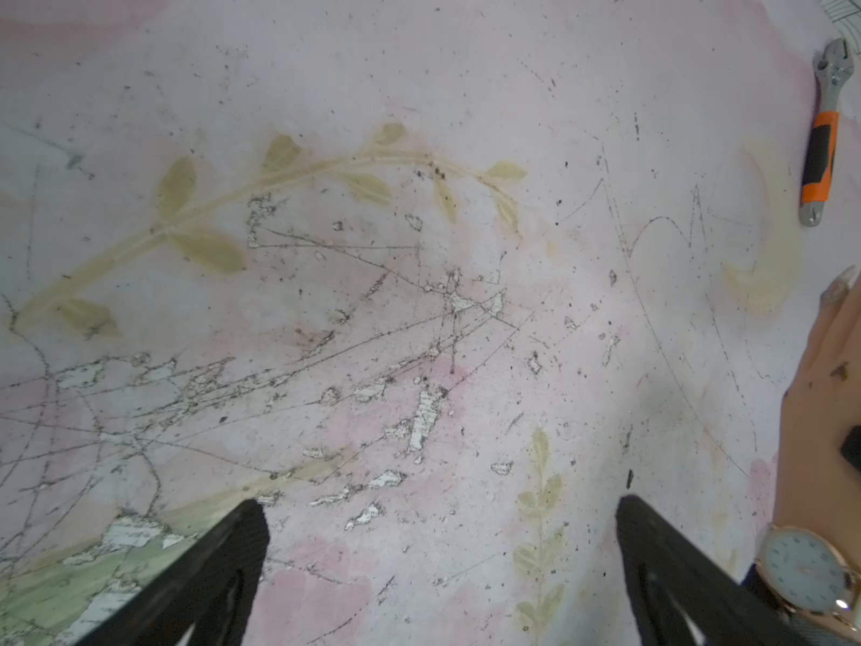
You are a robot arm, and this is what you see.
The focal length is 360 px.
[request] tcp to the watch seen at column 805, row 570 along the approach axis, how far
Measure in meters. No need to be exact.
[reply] In the pointing direction, the distance still to close between the jaws and the watch seen at column 805, row 570 is 0.03 m.
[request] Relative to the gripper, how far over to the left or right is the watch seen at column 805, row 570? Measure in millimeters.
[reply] The lateral move that lines the hand up with the watch seen at column 805, row 570 is 162 mm to the right.
